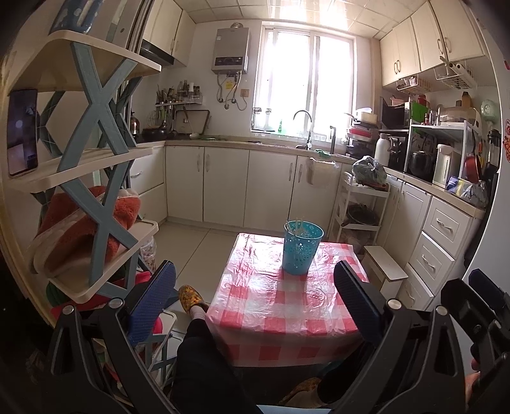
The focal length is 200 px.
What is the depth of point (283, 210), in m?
1.615
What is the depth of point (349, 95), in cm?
173.4
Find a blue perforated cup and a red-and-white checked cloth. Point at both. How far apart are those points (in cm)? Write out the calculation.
Blue perforated cup: pixel (300, 249), depth ≈ 60.5 cm
Red-and-white checked cloth: pixel (271, 317), depth ≈ 46.4 cm
Gap in the image plane ≈ 18.7 cm
Depth gap = 60.5 − 46.4 = 14.1 cm
Straight-line distance = √(gap in the image plane² + depth gap²) = √(18.7² + 14.1²) = 23.4 cm
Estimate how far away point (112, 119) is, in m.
0.199
